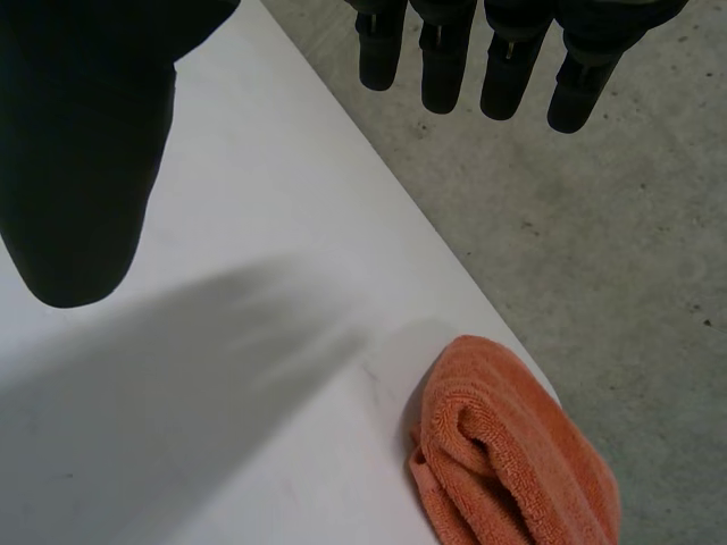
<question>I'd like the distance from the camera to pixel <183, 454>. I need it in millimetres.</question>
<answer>185 millimetres</answer>
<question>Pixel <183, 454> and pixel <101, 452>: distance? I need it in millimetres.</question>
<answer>32 millimetres</answer>
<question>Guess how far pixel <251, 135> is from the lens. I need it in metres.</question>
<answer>0.394 metres</answer>
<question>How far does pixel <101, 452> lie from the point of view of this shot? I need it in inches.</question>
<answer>6.4 inches</answer>
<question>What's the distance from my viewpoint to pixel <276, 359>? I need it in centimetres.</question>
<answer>25.6 centimetres</answer>
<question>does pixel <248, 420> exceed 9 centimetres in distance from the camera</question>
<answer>yep</answer>
